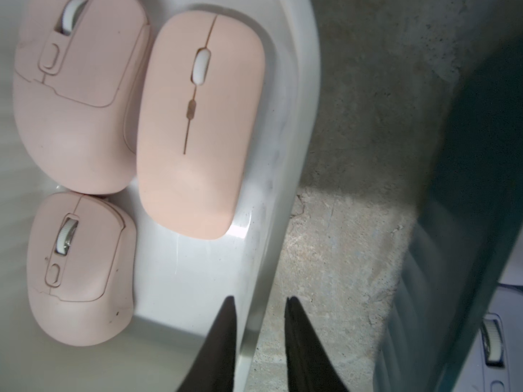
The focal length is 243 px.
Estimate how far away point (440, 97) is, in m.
0.12
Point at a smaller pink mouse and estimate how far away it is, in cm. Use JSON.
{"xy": [80, 270], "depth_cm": 14.3}
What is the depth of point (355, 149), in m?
0.13
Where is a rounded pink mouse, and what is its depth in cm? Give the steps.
Position in the image: (78, 83)
Opposite edges: (14, 72), (141, 86)
Span in pixels = sqrt((141 - 14)^2 + (86 - 72)^2) = 128 px
Physical span ≈ 5.8 cm
Distance = focal length * physical span / span in pixels = 243 * 5.8 / 128 = 11.0 cm
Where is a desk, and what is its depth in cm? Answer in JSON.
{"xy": [353, 147], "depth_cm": 13.3}
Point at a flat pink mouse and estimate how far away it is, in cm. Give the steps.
Position in the image: (200, 128)
Opposite edges: (140, 111), (251, 135)
Span in pixels = sqrt((251 - 140)^2 + (135 - 111)^2) = 114 px
Physical span ≈ 5.4 cm
Distance = focal length * physical span / span in pixels = 243 * 5.4 / 114 = 11.5 cm
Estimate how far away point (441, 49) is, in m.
0.12
